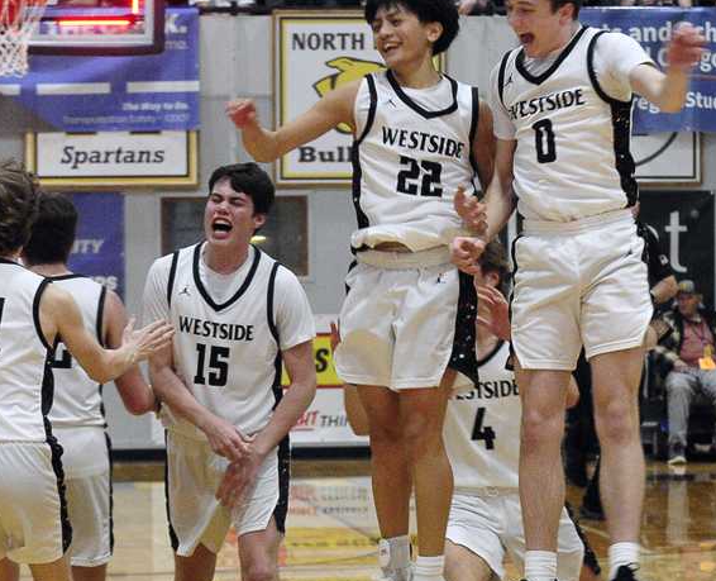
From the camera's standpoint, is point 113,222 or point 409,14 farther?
point 113,222

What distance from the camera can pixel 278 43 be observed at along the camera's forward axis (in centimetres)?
1675

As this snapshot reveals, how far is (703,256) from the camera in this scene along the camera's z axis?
17.5m

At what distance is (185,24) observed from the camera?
53.7ft

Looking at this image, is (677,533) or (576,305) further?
(677,533)

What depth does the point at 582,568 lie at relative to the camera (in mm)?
6491

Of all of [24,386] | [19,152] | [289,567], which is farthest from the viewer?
[19,152]

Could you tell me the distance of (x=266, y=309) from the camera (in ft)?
22.1

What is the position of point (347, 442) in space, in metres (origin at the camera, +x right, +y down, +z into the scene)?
(-0.10, 1.47, 17.09)

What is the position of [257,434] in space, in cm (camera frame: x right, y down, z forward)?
(-38, 54, 663)

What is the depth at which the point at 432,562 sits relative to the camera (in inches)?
246

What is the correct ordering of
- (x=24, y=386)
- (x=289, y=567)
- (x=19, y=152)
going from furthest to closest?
(x=19, y=152) > (x=289, y=567) > (x=24, y=386)

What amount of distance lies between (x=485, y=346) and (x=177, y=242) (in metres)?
10.5

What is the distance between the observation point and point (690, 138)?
17.5 meters

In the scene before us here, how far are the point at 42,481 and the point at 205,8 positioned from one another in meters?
11.2

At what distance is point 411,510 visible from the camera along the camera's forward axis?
13890 mm

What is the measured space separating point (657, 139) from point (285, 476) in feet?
37.4

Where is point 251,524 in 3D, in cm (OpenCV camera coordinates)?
(-40, 88, 658)

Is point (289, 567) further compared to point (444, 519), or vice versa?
point (289, 567)

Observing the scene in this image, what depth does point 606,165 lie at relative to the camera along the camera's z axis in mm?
6025

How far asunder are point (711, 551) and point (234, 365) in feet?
18.1

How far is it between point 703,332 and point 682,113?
7.06ft

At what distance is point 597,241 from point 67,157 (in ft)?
36.7
